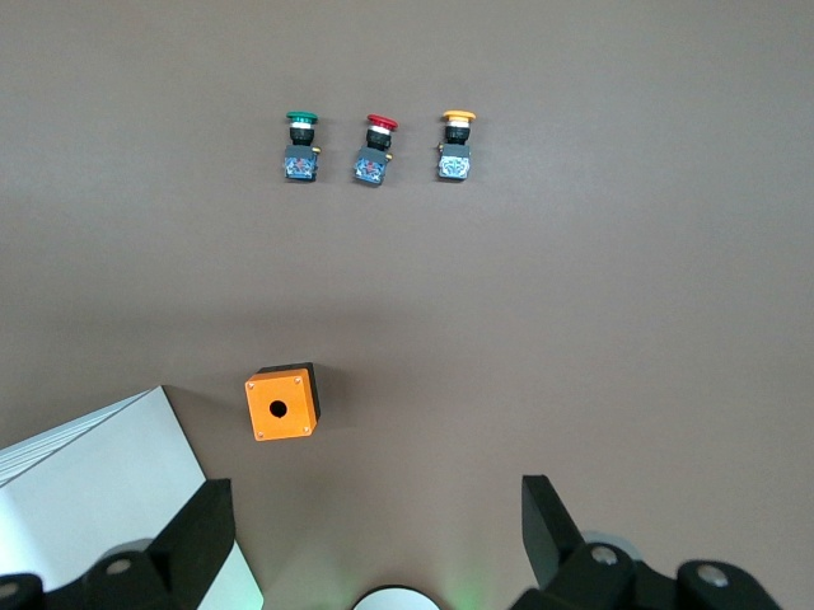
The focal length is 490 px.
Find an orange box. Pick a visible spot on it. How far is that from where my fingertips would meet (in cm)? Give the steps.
Where the fingertips would meet: pixel (377, 486), depth ≈ 16.4 cm
Orange box: pixel (281, 393), depth ≈ 60.2 cm
Ahead = object depth − fingertip depth = 60.2 − 16.4 = 43.8 cm
Right of the fingertips ≈ -14.6 cm
Down from the fingertips ≈ 4.6 cm
Straight-line distance = √(ahead² + right² + down²) = √(43.8² + (-14.6)² + 4.6²) = 46.4 cm
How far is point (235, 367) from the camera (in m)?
0.662
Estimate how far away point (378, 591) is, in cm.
70.6
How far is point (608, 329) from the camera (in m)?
0.642
